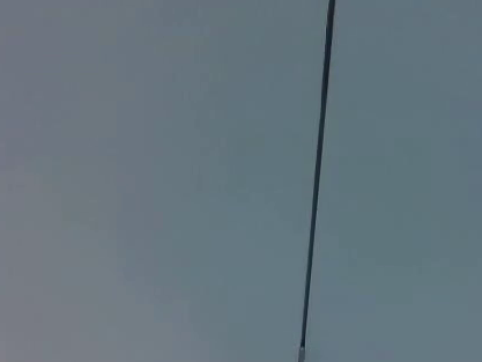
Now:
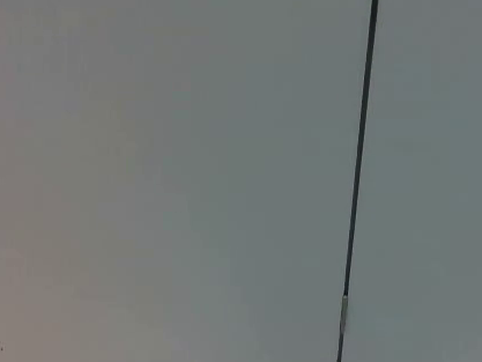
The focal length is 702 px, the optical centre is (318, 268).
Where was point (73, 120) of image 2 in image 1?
[34, 178]
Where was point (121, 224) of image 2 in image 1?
[80, 278]
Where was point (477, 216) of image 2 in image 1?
[428, 271]
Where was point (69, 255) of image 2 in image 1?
[27, 308]
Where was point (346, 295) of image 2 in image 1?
[303, 346]
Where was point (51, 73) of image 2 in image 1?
[13, 133]
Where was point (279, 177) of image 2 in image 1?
[236, 233]
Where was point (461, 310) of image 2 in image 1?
[415, 361]
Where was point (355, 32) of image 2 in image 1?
[308, 99]
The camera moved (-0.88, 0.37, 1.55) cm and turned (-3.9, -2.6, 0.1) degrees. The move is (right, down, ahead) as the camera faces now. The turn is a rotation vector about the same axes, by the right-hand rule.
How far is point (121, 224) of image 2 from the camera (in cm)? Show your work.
Same point in image 1: (80, 278)
Lens distortion: small
With the camera's turn undone = (80, 278) rotated by (3.9, 2.6, -0.1) degrees = (115, 231)
Parallax in y = 231 − 224 = 7 px, too small to triangulate
Depth ≈ 51.9 cm
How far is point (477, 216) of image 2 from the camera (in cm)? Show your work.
Same point in image 1: (428, 271)
Lens distortion: small
With the camera's turn undone = (428, 271) rotated by (3.9, 2.6, -0.1) degrees = (461, 223)
Parallax in x = 461 − 477 = -16 px
Pixels from centre = 461 − 318 = 143 px
Depth = (focal length × move right − pixels from centre × move ahead) ÷ parallax = (702 × (-0.88) − 143 × 1.55) ÷ (-16) = (-617.76 − 221.65) ÷ (-16) = -839.41 ÷ (-16) = 52.5 cm
